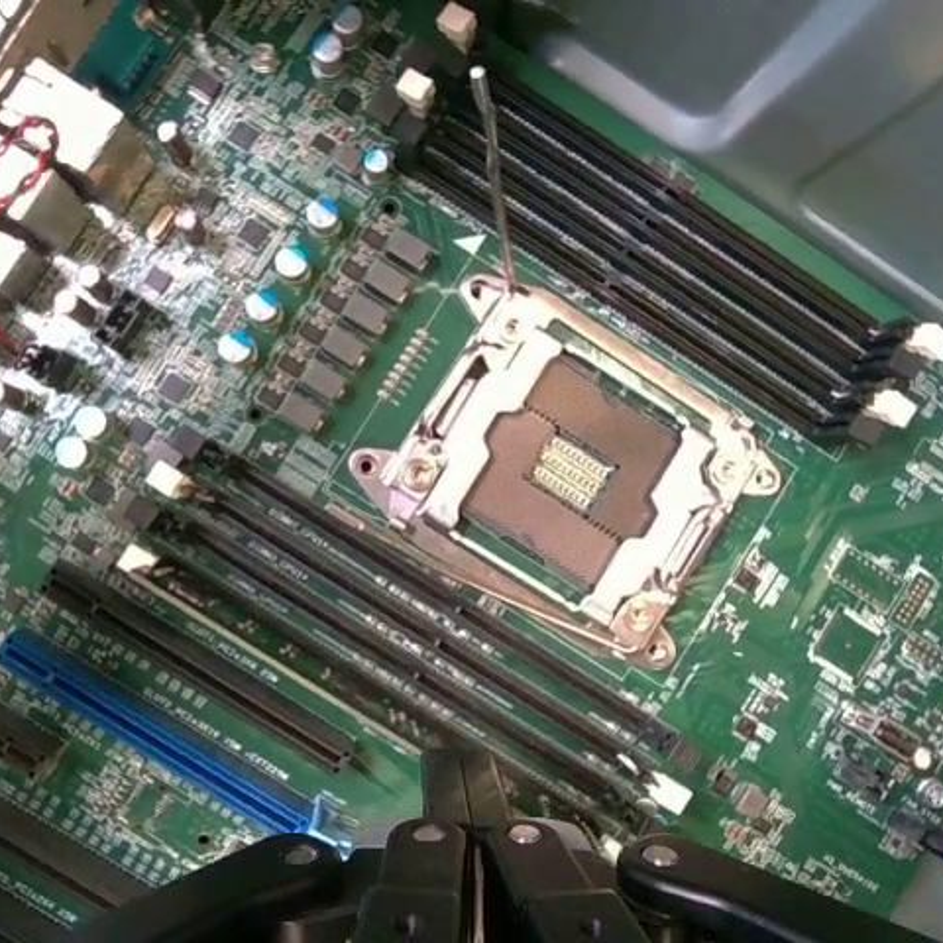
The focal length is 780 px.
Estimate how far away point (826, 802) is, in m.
0.21
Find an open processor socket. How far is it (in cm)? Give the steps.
Pixel: (570, 472)
Edges: (435, 392), (700, 561)
Size in pixels = sqrt((700 - 435)^2 + (561 - 392)^2) = 314 px
Actual size: about 8.5 cm
Distance = focal length * actual size / size in pixels = 780 * 8.5 / 314 = 21.1 cm
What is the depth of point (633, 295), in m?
0.21
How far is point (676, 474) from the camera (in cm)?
21.1
